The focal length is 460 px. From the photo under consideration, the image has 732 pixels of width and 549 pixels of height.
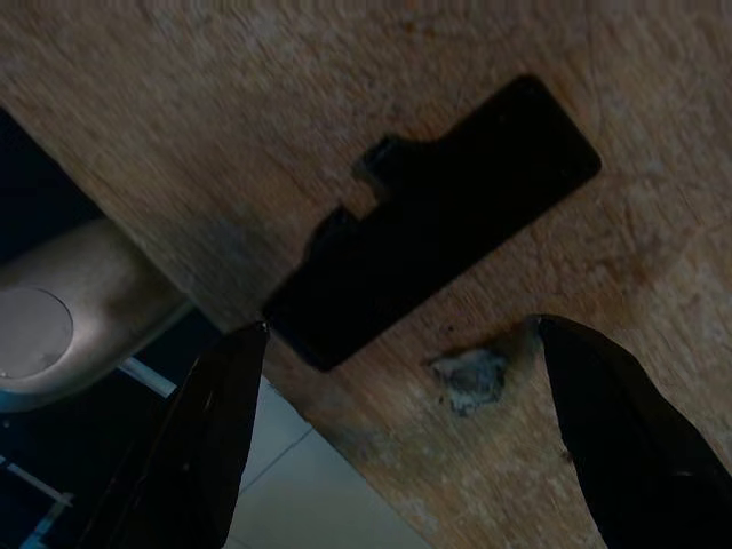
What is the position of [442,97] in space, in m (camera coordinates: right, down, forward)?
(0.017, -0.039, 0.105)

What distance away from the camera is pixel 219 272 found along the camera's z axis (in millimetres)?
121

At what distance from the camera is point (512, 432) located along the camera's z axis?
12.9 centimetres

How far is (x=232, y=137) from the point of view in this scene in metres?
0.11

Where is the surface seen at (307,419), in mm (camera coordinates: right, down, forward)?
(-17, 43, 133)

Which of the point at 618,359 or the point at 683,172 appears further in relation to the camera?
the point at 683,172

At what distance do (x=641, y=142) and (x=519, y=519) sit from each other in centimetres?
11.1

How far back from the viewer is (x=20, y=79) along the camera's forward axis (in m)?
0.11

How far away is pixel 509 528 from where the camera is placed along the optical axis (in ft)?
0.46

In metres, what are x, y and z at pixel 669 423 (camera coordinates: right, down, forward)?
(0.047, 0.024, 0.071)

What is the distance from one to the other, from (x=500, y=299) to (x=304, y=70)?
0.237 feet

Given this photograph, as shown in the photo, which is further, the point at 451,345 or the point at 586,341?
the point at 451,345

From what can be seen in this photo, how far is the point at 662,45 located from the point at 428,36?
5.1cm

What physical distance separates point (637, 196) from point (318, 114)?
0.255 ft

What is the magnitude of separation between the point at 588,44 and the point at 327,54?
0.187ft

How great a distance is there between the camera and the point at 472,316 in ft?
0.39

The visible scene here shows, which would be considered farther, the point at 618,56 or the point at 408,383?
the point at 408,383

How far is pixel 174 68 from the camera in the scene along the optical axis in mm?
107

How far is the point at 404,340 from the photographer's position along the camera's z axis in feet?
0.40

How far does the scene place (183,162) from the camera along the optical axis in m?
0.11

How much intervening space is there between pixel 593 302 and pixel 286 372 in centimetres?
8.2
